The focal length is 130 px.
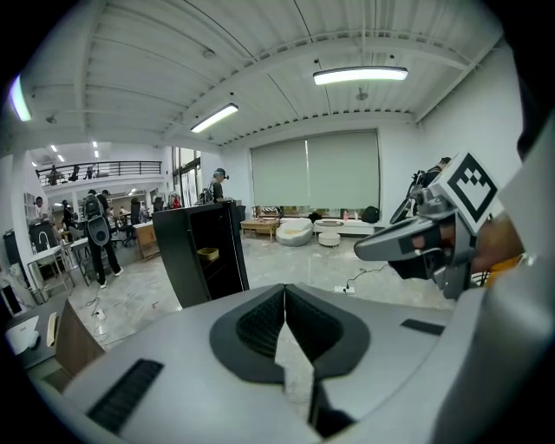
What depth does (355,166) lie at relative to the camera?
8.979ft

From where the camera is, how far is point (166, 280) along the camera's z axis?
152.2cm

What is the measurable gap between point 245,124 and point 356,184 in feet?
10.12

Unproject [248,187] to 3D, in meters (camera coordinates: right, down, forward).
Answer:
(-0.916, -1.013, 3.785)

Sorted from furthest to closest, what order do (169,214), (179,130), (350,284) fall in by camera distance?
(179,130) > (350,284) > (169,214)

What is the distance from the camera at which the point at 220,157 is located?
13.182ft

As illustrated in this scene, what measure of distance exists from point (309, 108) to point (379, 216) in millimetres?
2859

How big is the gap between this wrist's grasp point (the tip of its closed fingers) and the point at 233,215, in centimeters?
85.8

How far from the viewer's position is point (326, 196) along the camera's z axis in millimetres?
3182

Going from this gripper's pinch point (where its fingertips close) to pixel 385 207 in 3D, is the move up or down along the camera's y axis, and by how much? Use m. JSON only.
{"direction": "up", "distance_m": 0.365}

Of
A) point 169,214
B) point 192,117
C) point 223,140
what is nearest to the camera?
point 169,214

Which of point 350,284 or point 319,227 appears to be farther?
point 319,227

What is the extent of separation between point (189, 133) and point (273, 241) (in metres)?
3.58

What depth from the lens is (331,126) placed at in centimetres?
254.4

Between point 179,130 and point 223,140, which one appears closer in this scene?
point 179,130

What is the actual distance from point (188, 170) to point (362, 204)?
23.483 ft

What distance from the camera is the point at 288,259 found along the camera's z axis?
2160mm

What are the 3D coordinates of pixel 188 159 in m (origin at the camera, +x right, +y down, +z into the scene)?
(-4.361, -3.019, 5.238)

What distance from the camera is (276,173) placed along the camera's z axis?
3562mm

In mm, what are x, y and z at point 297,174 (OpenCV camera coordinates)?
(472, -1247, 3348)

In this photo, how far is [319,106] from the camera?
2.13 m

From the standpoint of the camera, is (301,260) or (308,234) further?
(308,234)

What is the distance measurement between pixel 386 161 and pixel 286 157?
2.44 meters

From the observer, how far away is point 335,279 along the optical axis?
1533 mm

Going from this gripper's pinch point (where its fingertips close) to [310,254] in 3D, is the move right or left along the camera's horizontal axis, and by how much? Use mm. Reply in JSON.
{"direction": "right", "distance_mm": 566}

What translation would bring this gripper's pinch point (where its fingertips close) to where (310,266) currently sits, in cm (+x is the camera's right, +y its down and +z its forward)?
(45.9, 63.1, 179.3)

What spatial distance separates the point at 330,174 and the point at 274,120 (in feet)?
6.31
